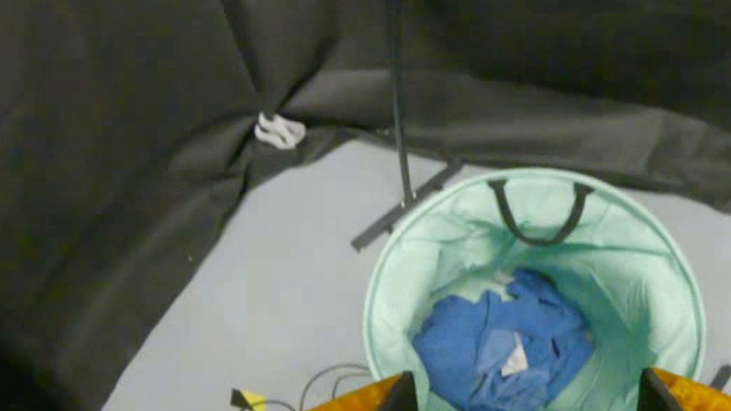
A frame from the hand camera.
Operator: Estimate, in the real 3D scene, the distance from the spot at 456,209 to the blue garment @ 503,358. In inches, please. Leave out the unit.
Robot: 10.2
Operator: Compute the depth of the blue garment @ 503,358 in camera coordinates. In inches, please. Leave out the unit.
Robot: 21.1
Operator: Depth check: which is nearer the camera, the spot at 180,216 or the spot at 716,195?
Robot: spot at 716,195
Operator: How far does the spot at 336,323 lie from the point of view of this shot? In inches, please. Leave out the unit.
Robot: 34.0
